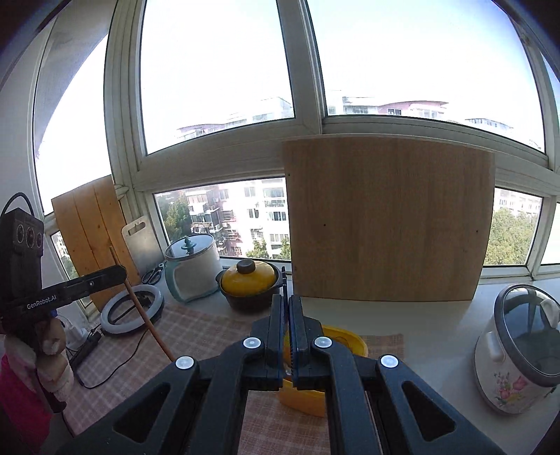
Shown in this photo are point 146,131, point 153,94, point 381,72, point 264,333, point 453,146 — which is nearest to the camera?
point 264,333

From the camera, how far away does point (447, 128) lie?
1.237ft

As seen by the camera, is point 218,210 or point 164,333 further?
point 218,210

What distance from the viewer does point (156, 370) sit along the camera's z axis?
0.376 metres

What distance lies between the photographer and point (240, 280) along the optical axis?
53.2 centimetres

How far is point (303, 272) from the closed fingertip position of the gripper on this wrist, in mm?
443

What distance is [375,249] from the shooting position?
485mm

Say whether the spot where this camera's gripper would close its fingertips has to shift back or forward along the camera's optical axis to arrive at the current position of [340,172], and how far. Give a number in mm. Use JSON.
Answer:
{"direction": "forward", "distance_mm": 324}

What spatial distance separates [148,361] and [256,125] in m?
0.662

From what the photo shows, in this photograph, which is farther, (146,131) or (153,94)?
(146,131)

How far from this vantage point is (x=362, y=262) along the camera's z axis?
1.661ft

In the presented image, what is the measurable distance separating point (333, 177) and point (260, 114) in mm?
267

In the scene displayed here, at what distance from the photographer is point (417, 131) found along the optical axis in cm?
41.0

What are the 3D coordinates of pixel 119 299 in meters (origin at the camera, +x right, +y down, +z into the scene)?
(-0.587, 0.204, 0.599)

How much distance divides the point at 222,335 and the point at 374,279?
408 mm

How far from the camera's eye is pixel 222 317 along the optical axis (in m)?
0.543

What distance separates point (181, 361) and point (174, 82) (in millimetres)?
811

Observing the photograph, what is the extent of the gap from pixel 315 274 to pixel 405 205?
0.286 m

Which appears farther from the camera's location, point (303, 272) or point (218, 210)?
point (218, 210)

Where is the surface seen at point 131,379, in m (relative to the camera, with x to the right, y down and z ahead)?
(-0.358, 0.325, 0.340)

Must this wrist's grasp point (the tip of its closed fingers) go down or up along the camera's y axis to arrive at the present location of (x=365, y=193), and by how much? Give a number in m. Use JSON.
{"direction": "up", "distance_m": 0.149}

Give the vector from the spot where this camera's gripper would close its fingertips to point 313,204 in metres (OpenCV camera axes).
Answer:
(0.073, -0.128, 0.368)

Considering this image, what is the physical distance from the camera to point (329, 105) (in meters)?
0.474

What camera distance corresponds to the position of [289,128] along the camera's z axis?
0.475 meters

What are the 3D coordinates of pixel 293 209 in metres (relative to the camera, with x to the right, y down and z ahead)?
(0.028, -0.083, 0.518)

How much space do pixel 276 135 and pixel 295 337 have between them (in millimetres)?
511

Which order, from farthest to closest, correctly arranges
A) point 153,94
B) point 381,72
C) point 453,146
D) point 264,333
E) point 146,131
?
1. point 146,131
2. point 153,94
3. point 381,72
4. point 453,146
5. point 264,333
